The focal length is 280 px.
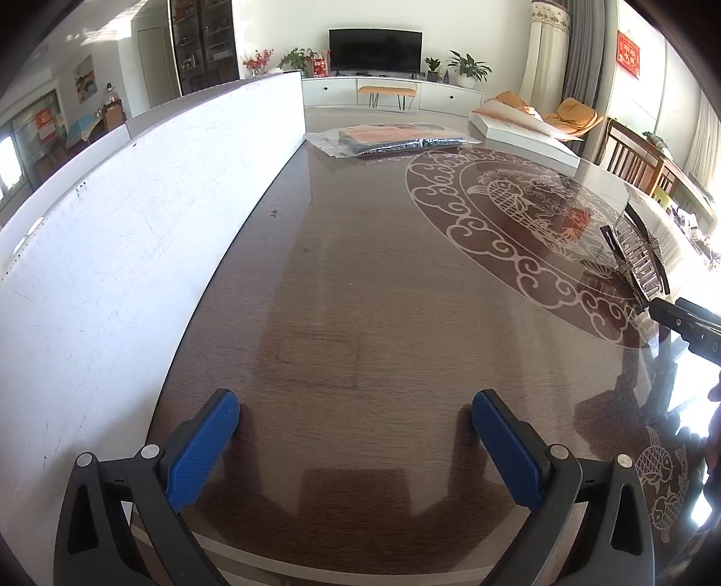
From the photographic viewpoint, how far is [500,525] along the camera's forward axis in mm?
76

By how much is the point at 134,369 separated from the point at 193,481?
0.226 feet

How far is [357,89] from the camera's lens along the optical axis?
2.05m

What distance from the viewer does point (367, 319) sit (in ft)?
0.46

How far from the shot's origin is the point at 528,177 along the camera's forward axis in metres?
0.27

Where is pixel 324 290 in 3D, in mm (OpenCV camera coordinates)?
(-16, -11, 151)

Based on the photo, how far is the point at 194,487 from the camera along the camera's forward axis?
62 mm

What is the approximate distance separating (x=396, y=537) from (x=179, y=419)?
0.353ft

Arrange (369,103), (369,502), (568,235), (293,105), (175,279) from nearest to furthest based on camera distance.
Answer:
(369,502) < (175,279) < (568,235) < (293,105) < (369,103)

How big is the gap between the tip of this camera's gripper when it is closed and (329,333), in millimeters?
27

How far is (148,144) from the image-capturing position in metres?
0.09

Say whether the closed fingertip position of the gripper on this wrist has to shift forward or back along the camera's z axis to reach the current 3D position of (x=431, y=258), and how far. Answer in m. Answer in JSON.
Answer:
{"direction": "forward", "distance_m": 0.037}

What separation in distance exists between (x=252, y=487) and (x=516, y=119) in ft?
2.07

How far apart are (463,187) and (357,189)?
10.3 cm

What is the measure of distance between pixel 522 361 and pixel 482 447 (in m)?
0.05

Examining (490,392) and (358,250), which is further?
(358,250)

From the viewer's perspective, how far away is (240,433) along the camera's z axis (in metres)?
0.10

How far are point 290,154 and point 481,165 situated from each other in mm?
222

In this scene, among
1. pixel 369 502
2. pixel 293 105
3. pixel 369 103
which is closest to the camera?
pixel 369 502

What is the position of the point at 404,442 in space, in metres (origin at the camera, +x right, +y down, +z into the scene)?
(0.021, 0.054, 0.102)

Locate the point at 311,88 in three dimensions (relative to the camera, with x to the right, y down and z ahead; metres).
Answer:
(-0.423, -2.221, 2.067)

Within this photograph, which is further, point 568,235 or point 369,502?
point 568,235

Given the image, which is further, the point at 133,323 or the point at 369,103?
the point at 369,103

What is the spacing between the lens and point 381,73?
2006mm

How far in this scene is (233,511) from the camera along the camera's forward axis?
0.08 metres

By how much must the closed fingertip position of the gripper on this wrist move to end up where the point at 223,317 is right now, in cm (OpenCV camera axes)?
(-7.1, -3.2, 1.0)

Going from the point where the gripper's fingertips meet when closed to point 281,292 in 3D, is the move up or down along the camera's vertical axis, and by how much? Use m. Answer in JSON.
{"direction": "up", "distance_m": 0.045}
